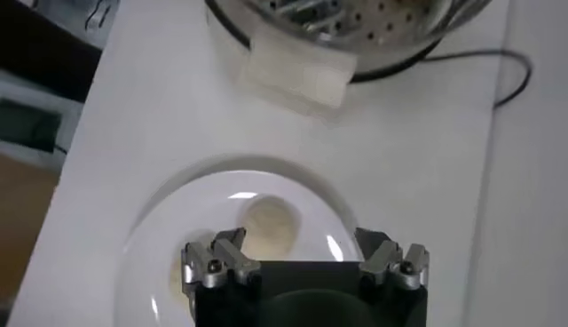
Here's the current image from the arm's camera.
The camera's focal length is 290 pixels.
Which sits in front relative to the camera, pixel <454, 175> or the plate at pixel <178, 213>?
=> The plate at pixel <178, 213>.
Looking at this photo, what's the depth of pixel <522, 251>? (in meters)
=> 0.426 meters.
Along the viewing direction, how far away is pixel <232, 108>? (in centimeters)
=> 39.9 centimeters.
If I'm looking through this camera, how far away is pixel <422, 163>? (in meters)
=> 0.428 meters.
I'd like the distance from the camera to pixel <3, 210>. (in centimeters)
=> 95.1 centimeters.
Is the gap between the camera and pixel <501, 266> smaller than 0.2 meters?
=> No.
